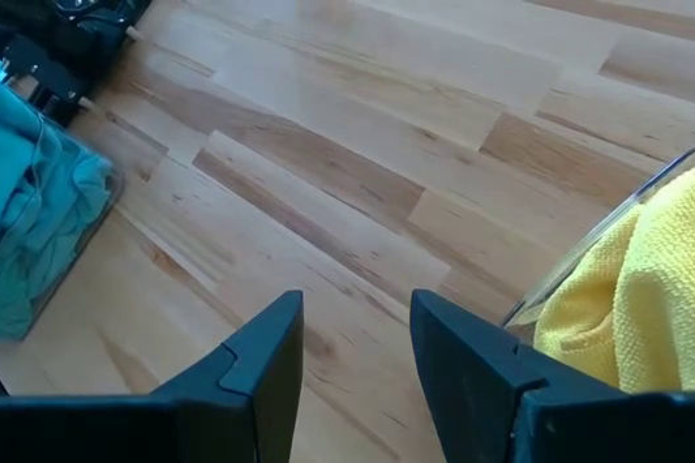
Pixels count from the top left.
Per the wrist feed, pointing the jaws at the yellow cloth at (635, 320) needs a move down.
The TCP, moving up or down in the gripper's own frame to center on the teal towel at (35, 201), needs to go 0.054 metres down.
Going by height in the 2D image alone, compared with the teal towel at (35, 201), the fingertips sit lower.
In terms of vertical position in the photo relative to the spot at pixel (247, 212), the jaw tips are further down.
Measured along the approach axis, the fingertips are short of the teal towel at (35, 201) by 0.291 metres.
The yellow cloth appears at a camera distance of 0.168 metres.
